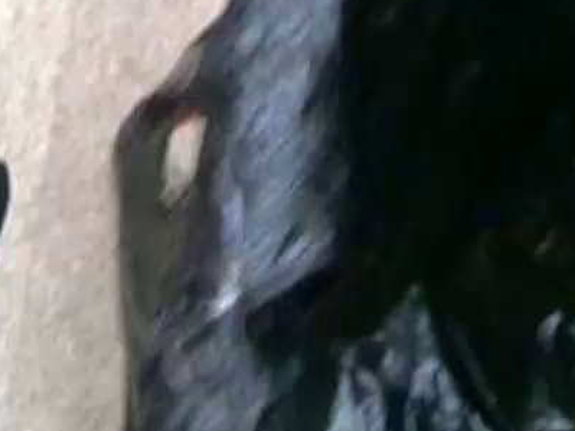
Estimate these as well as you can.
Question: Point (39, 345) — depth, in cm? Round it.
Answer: From where the picture was taken, point (39, 345) is about 34 cm away.

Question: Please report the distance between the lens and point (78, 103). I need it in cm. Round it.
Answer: Point (78, 103) sits 38 cm from the camera.

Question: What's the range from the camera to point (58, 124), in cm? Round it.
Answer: In this image, the depth of point (58, 124) is roughly 37 cm.

